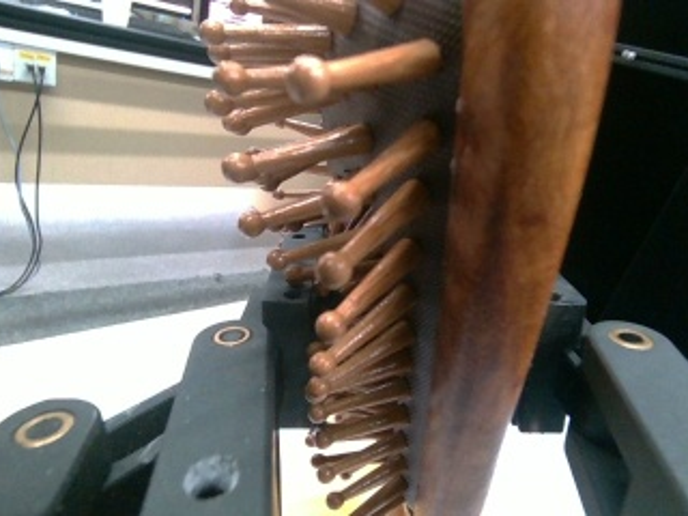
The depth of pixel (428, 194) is 0.065 m.
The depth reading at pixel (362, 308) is 0.072 m.
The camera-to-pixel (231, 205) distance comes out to 2.202 m.
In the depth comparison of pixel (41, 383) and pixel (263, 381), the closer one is pixel (263, 381).
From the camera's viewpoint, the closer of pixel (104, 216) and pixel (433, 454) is pixel (433, 454).
